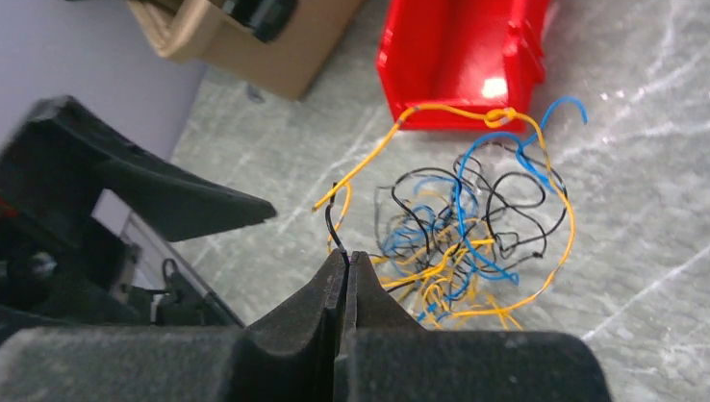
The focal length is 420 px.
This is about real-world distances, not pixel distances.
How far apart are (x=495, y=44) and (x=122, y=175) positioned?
325mm

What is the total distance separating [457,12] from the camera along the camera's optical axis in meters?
0.412

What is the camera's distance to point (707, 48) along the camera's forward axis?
28.4cm

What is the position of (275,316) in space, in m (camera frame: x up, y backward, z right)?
(-0.024, -0.087, -0.016)

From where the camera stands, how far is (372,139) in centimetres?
44.7

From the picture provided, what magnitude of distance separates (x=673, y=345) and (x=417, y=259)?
19.8cm

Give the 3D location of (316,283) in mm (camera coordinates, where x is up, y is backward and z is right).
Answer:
(-21, -107, -10)

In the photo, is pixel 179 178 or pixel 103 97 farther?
pixel 103 97

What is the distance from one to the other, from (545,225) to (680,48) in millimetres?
157

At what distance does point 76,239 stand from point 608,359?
334 millimetres

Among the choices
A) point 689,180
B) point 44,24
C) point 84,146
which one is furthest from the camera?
point 44,24

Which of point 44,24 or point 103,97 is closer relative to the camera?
point 44,24

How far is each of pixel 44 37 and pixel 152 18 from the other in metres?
0.230

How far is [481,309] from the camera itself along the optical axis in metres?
0.340

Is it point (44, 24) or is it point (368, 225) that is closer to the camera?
point (368, 225)

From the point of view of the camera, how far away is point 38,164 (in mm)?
200

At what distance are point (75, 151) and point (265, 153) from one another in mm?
341

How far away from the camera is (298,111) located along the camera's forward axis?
0.528m

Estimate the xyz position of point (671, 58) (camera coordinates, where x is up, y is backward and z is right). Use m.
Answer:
(0.104, -0.295, 0.230)

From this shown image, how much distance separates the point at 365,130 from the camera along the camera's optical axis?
45.6 cm

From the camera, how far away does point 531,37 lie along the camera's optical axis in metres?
0.299

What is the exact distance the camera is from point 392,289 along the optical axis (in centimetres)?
39.2

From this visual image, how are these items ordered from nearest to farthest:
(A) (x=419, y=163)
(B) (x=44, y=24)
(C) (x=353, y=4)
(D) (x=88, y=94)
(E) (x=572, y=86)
1. (E) (x=572, y=86)
2. (A) (x=419, y=163)
3. (C) (x=353, y=4)
4. (B) (x=44, y=24)
5. (D) (x=88, y=94)
